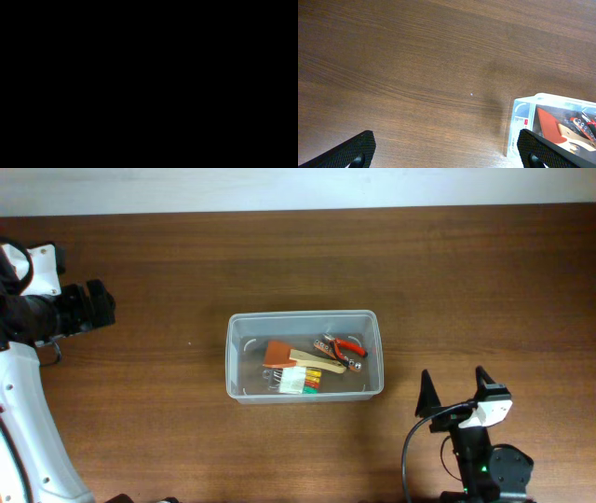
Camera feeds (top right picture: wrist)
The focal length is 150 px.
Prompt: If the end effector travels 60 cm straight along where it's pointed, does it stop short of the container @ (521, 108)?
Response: No

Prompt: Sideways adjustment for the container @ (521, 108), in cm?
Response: 20.1 to the right

